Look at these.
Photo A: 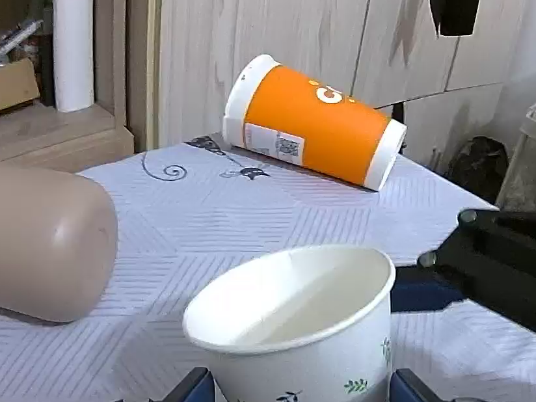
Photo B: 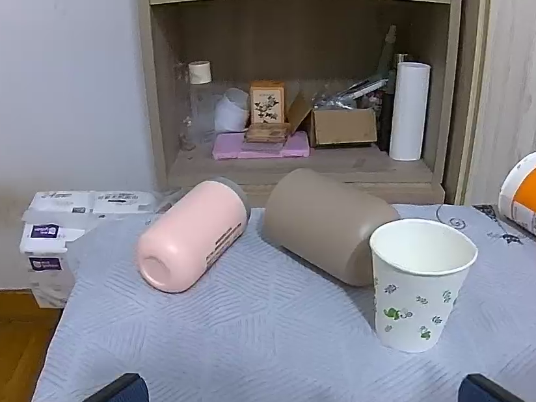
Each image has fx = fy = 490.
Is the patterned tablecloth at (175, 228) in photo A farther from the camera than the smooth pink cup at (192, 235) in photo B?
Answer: No
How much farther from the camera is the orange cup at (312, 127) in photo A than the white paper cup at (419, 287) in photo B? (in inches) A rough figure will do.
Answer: 2
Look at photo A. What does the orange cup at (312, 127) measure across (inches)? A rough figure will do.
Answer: 3
